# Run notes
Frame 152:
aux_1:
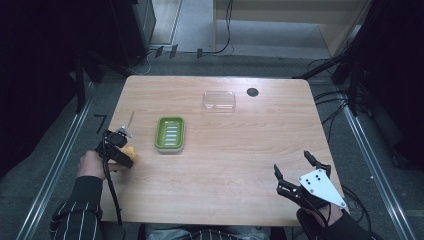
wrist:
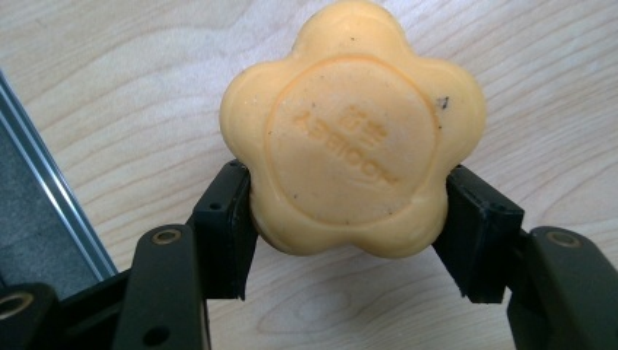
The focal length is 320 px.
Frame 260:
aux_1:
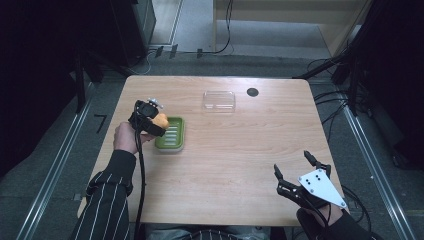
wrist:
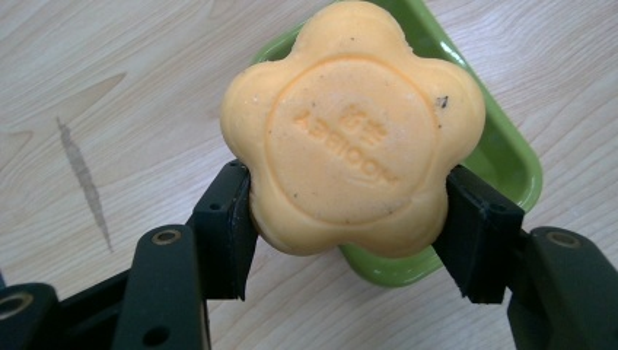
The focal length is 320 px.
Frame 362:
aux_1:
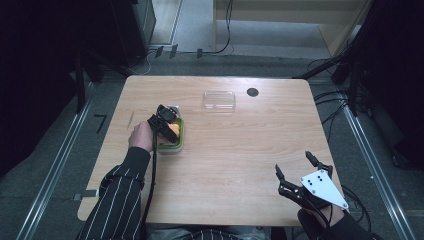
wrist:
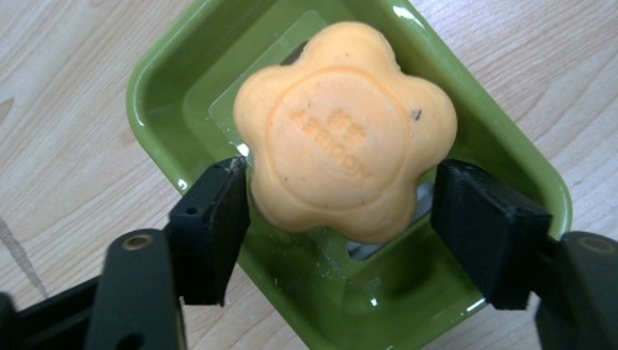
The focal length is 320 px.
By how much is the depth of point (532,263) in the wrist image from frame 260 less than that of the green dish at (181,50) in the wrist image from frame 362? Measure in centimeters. 2.9 cm
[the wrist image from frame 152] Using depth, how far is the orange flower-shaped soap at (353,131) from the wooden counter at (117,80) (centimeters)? about 10.4 cm
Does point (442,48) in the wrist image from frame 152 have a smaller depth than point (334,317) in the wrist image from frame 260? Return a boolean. true
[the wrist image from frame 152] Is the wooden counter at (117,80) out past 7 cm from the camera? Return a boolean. true
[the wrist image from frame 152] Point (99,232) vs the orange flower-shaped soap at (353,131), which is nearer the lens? the orange flower-shaped soap at (353,131)
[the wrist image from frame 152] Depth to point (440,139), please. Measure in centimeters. about 7.1 cm
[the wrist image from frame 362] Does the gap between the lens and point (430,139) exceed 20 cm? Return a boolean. false
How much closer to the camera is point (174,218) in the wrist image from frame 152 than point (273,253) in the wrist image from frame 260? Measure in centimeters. 4.4 cm
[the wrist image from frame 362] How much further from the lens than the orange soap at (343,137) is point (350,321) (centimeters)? about 4.6 cm
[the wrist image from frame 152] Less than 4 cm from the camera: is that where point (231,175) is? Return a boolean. false
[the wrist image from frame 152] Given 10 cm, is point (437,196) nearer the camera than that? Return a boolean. true
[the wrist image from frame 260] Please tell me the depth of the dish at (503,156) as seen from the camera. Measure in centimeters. about 13.9 cm
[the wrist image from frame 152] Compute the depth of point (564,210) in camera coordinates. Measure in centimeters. about 12.1 cm
